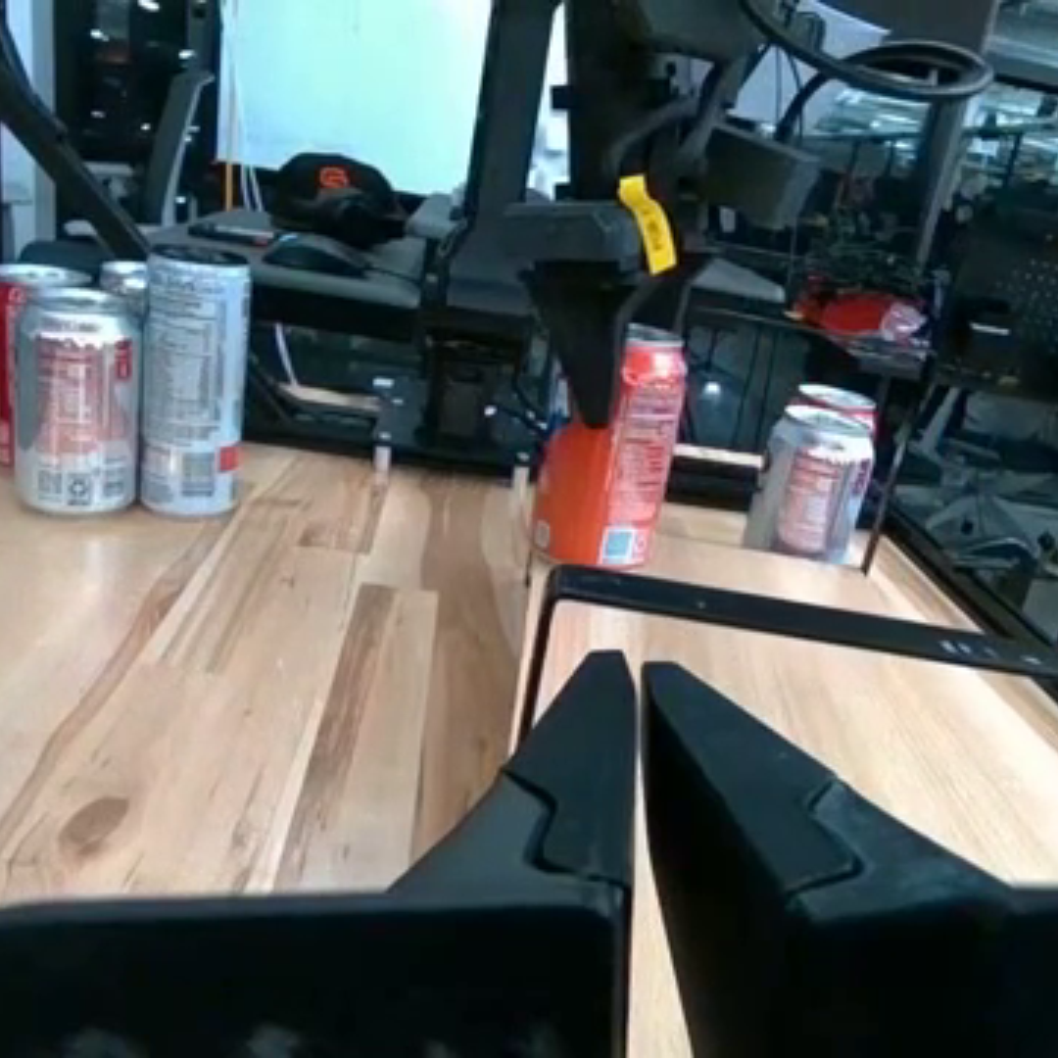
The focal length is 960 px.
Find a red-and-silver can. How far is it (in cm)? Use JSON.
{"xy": [74, 333], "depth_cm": 51.4}
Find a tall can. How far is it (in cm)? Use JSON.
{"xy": [192, 295], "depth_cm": 52.8}
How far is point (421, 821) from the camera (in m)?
0.37
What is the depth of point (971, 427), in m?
3.65
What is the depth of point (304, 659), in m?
0.46
